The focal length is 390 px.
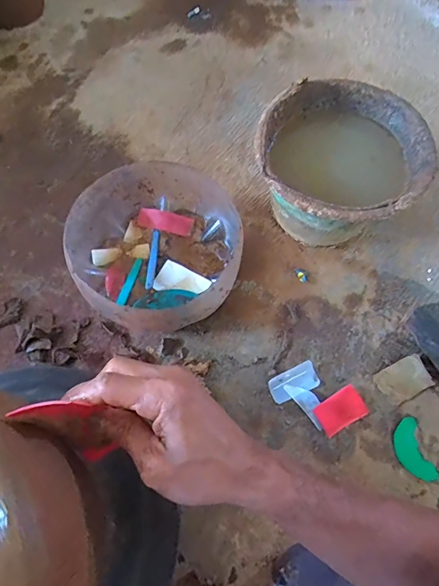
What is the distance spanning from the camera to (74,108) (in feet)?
2.58

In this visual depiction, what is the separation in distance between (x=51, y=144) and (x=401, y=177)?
0.62 m

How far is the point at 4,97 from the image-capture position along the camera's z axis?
2.590 feet

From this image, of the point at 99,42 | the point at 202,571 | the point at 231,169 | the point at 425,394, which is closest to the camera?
the point at 202,571

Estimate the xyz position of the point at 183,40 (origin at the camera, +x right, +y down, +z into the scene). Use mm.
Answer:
(-82, -574, 893)

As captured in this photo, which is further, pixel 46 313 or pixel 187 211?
pixel 187 211

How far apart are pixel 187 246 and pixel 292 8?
700mm

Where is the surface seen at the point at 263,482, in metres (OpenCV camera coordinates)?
(0.031, 0.132, 0.277)

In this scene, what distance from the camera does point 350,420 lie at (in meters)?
0.57

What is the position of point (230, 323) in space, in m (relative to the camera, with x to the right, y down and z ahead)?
(0.017, 0.048, 0.622)

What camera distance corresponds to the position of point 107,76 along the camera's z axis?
2.695 feet

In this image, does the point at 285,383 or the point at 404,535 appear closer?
the point at 404,535

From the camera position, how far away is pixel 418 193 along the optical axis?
20.71 inches

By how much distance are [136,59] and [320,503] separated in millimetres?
896

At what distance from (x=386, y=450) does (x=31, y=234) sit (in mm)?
648

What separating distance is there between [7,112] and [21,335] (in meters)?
0.47

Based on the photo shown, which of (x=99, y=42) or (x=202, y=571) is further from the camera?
(x=99, y=42)

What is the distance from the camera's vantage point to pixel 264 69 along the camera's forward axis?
86.4cm

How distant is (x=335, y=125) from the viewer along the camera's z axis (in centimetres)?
65.2

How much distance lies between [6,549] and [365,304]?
0.57 meters

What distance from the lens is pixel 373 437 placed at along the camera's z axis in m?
0.56

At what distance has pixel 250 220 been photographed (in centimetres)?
69.7

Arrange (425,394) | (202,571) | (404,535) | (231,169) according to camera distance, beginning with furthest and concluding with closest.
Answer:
(231,169) > (425,394) > (202,571) > (404,535)
